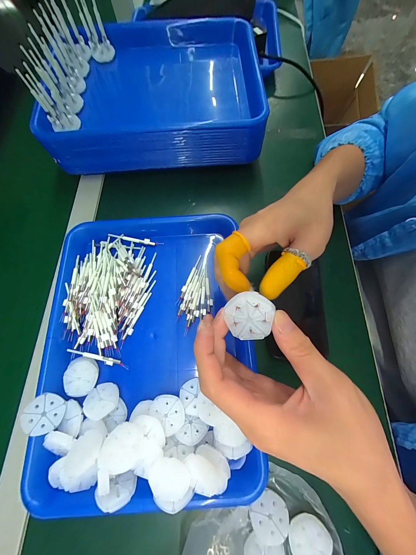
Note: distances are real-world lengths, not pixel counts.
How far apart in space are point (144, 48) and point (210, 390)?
0.55 metres

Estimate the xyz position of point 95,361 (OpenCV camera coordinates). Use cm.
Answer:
(-14.1, 10.5, 26.7)

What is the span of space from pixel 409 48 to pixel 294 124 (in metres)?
2.12

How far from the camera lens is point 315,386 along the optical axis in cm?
14.6

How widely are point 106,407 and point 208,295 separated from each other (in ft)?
0.58

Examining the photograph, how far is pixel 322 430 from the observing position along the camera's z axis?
13.4cm

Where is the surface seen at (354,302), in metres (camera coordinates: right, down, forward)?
(0.217, 0.036, 0.317)

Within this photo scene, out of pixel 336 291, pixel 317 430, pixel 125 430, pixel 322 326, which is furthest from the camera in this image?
pixel 322 326

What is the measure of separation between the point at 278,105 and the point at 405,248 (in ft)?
1.20

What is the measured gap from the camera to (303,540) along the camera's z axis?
8.06 inches

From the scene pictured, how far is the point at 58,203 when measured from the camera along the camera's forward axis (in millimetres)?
740

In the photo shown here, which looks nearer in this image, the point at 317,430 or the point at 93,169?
the point at 317,430

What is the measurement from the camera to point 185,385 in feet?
0.83

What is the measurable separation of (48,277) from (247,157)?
35.74 inches

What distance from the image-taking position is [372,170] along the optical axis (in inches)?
11.40

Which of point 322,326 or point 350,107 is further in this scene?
point 350,107

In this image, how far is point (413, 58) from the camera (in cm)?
154.6

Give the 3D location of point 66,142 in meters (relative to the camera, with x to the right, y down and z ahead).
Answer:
(-0.195, -0.186, 0.295)

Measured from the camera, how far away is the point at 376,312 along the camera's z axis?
0.34 m

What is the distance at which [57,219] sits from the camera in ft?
2.57

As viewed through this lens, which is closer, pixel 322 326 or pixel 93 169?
pixel 93 169

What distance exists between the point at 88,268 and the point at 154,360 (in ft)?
0.51

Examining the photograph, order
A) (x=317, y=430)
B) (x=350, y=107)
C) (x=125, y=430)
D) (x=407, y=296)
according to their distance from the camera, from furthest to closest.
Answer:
(x=350, y=107)
(x=407, y=296)
(x=125, y=430)
(x=317, y=430)
